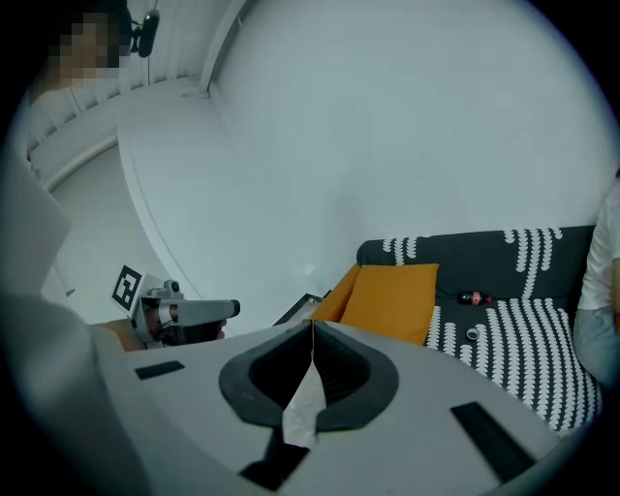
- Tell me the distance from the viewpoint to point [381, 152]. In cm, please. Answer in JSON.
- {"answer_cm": 57.5}
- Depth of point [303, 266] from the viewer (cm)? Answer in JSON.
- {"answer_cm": 145.5}
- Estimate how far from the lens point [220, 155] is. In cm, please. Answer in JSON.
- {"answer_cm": 106.7}
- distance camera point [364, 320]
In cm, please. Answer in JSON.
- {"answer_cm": 53.8}
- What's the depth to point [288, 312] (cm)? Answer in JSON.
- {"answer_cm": 151.8}
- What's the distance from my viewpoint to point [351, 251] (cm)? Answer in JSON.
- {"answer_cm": 98.3}
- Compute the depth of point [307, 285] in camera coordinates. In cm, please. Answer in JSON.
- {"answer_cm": 157.2}
